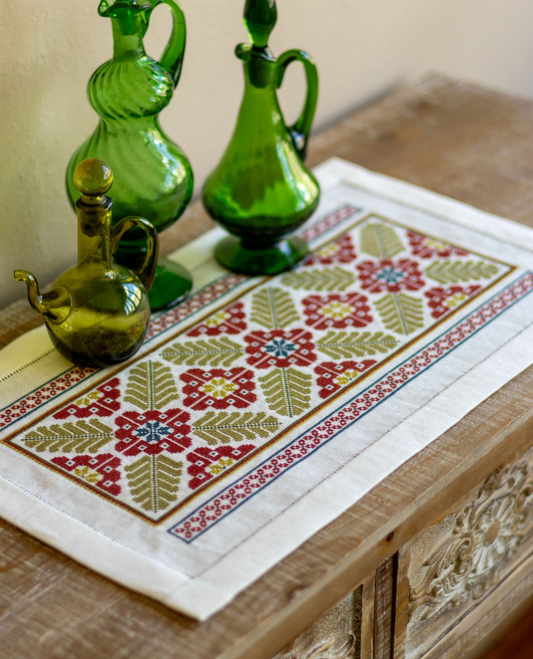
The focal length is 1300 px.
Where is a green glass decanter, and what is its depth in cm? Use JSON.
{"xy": [97, 283], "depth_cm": 100.9}
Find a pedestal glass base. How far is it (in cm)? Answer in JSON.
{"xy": [261, 256], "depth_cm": 118.0}
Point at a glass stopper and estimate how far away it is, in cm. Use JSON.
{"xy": [93, 177], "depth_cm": 97.5}
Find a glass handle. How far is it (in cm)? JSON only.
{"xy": [310, 96], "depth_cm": 112.4}
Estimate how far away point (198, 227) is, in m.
1.263
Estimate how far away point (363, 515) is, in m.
0.925
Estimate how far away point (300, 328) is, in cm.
110.5
